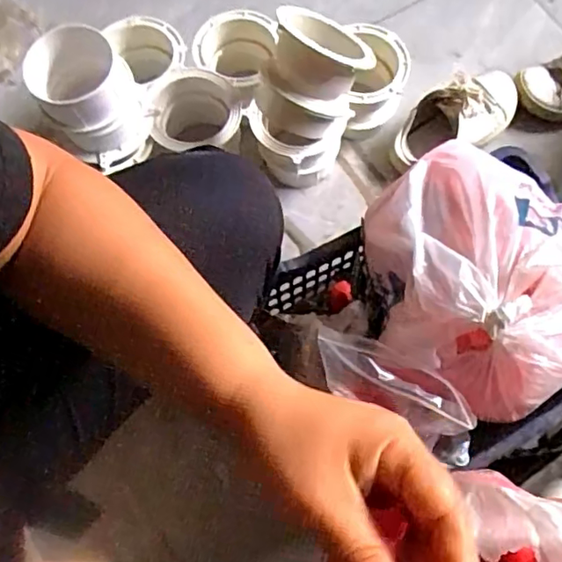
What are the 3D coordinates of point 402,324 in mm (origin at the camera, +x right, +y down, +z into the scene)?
(119, 43, 545)

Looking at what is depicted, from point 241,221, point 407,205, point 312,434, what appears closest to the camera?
point 312,434

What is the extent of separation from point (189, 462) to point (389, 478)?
0.604m

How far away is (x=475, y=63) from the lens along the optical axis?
100.7 cm

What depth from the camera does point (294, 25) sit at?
708 mm

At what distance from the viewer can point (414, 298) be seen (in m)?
0.541

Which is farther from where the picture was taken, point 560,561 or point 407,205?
point 407,205

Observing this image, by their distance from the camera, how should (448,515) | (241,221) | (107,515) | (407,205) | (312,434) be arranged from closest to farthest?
(448,515) < (312,434) < (241,221) < (407,205) < (107,515)

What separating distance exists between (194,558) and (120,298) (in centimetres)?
59.7

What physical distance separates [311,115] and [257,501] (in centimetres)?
53.3

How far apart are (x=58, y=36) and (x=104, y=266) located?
57.1 cm

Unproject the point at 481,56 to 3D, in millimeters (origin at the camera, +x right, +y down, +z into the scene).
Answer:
(355, -395, 1000)

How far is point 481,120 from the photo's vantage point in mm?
904

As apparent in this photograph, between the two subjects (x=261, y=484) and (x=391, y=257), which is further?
(x=261, y=484)

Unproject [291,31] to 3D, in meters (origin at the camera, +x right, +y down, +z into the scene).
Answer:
(0.014, -0.303, 0.700)

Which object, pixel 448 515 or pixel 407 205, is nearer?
pixel 448 515

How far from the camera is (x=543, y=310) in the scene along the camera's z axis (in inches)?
19.88

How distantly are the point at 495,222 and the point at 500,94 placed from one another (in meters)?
0.448

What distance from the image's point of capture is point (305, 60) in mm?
727

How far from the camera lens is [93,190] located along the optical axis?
33.3cm

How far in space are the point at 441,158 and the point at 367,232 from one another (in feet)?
0.386

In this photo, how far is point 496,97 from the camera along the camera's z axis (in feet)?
3.005

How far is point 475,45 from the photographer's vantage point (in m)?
1.005
